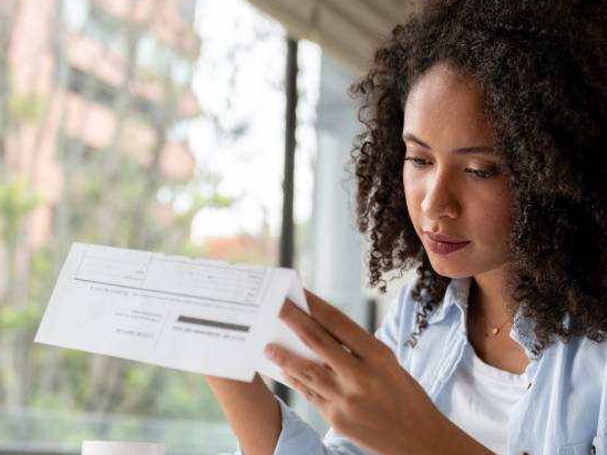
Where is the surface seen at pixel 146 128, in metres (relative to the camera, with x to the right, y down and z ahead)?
(-0.86, -0.54, 5.84)

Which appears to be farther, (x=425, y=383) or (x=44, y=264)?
(x=44, y=264)

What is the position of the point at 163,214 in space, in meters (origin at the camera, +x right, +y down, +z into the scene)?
(-0.77, -0.07, 5.84)

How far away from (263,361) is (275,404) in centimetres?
24

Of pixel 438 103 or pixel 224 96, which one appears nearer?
pixel 438 103

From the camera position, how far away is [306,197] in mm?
4703

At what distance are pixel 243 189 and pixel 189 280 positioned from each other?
187 inches

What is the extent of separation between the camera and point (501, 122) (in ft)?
4.43

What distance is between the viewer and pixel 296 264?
4511mm

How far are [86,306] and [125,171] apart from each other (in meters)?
4.86

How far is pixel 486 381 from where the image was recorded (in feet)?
4.84

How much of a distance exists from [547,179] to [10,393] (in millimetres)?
4752

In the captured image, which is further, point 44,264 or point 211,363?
point 44,264

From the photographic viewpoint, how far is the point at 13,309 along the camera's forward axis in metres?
5.54

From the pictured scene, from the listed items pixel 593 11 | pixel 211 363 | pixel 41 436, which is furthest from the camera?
pixel 41 436

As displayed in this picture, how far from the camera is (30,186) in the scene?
558cm

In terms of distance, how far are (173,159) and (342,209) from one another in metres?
1.54

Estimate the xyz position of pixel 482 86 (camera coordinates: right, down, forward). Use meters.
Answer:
(0.24, -0.18, 1.39)

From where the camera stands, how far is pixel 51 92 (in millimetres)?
5667

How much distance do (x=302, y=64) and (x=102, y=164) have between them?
198 cm

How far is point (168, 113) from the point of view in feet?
19.1

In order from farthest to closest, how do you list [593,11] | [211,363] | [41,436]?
[41,436]
[593,11]
[211,363]

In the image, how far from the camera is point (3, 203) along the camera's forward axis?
18.1 feet
